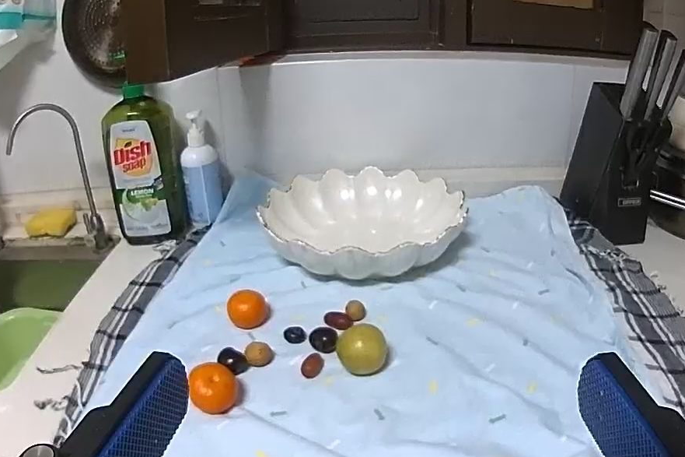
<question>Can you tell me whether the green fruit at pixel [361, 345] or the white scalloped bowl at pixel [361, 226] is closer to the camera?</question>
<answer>the green fruit</answer>
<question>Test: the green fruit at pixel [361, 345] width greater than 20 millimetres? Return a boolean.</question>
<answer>true</answer>
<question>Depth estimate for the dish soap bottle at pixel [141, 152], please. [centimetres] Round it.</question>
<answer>63 centimetres</answer>
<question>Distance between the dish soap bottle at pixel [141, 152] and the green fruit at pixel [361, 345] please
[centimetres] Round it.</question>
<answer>44 centimetres</answer>
